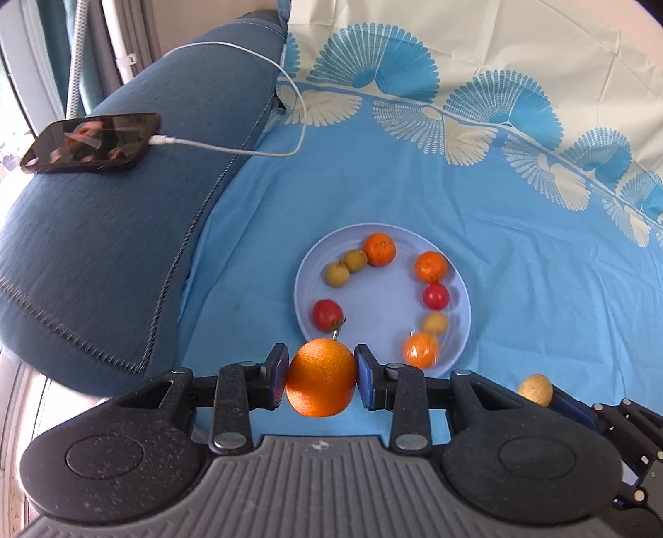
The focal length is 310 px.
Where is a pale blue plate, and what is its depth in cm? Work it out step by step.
Pixel: (373, 323)
Opposite edges: (299, 267), (424, 305)
Span in the image = √((424 − 299)² + (305 − 267)²) = 131 px
True span ≈ 14.6 cm
Depth = focal length × true span / span in the image = 310 × 14.6 / 131 = 34.5 cm
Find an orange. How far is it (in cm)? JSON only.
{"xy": [321, 383], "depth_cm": 12.5}
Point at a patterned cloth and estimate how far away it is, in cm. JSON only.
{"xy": [497, 124], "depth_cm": 49.6}
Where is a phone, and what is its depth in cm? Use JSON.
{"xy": [91, 143], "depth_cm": 20.5}
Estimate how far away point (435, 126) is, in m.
0.499
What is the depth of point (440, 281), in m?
0.344
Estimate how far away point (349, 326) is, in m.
0.315
